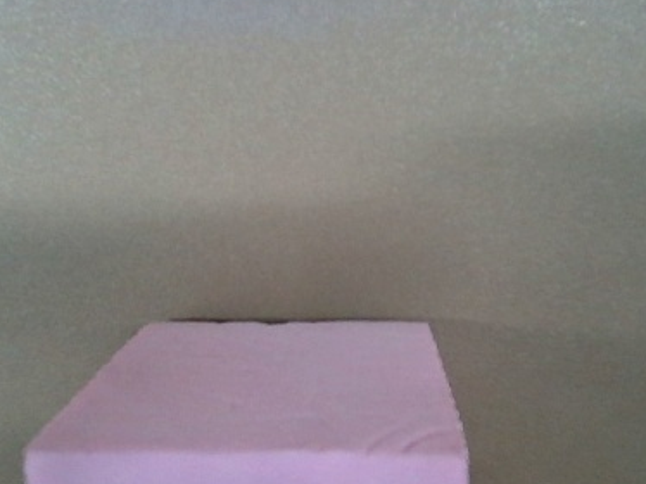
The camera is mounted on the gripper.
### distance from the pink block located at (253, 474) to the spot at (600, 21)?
about 10.7 cm

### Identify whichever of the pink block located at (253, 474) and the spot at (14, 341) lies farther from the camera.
the spot at (14, 341)

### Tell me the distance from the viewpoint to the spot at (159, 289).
about 14.8 cm

